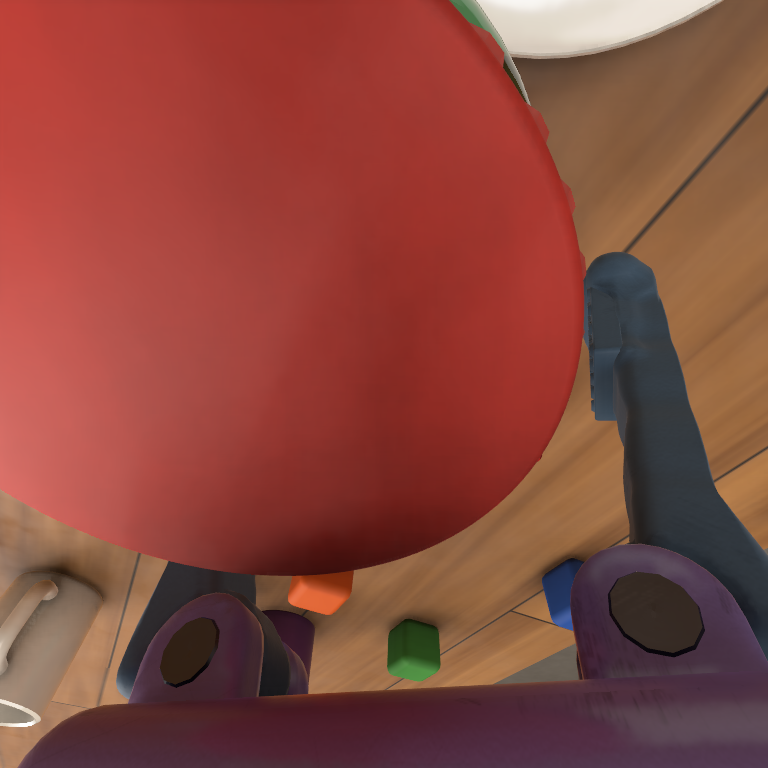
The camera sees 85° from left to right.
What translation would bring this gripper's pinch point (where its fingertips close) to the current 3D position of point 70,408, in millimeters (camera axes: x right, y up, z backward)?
(-40, -15, 94)

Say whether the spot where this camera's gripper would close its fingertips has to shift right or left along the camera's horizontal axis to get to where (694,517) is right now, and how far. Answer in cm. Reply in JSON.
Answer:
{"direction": "right", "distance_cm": 3.4}

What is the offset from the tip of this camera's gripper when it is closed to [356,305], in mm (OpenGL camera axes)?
(-11, -7, 102)

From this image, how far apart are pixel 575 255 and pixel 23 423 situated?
0.05 m

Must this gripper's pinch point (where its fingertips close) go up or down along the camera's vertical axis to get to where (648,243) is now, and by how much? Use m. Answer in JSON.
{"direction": "up", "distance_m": 0.040}

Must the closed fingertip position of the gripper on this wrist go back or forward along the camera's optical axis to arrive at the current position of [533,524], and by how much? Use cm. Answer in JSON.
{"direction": "forward", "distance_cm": 13.0}

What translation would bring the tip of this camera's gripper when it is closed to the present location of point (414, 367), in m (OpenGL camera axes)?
(-0.007, -0.011, 0.099)

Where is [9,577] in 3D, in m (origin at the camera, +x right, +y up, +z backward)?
(-0.307, -0.158, -0.342)

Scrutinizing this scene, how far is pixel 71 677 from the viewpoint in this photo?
48.2 centimetres

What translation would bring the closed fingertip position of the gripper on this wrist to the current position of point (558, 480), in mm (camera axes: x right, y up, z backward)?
(91, -68, -104)

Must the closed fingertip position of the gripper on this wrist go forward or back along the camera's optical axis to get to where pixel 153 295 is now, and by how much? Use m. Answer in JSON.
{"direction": "back", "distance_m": 0.102}

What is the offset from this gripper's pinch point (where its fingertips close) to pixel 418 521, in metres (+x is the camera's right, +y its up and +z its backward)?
(-0.005, -0.029, 0.085)

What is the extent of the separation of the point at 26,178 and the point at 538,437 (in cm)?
4.5

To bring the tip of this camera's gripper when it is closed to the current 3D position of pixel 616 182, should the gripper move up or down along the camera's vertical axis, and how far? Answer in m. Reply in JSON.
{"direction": "up", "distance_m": 0.057}

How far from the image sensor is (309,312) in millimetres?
33

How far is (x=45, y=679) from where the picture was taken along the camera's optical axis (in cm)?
29.3

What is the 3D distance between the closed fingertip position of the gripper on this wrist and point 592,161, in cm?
8.8

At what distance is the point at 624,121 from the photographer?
13.4cm

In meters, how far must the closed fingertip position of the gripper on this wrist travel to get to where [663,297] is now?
0.11

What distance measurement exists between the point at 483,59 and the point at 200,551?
0.06 metres
